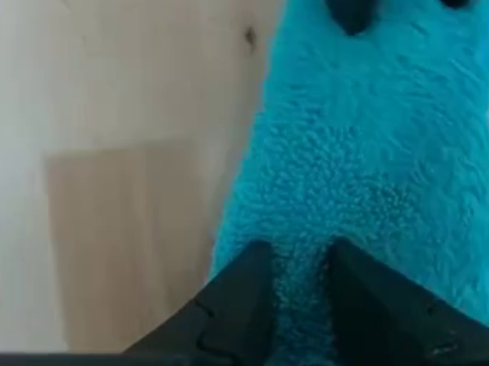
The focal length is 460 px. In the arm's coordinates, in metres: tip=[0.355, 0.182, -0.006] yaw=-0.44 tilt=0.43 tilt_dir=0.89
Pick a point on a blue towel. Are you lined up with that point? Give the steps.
Blue towel: at (367, 169)
Going straight down, the gripper lands at: (297, 258)
Offset right in the image ≈ 0.017 m
Offset up in the image ≈ 0.021 m
Image right, in the arm's axes = (cos(yaw), sin(yaw)) = (cos(-0.44), sin(-0.44)) = (0.905, -0.426)
Image up, in the arm's axes = (-sin(yaw), cos(yaw)) = (0.426, 0.905)
Move = offset right · image right + offset up · image up = 0.017 · (0.905, -0.426) + 0.021 · (0.426, 0.905) = (0.024, 0.012) m
New position = tip + move = (0.355, 0.182) + (0.024, 0.012) = (0.379, 0.194) m
Distance to move = √(0.024² + 0.012²) = 0.027 m
Lined up (within 0.02 m)? 0.027 ≥ 0.02, so no
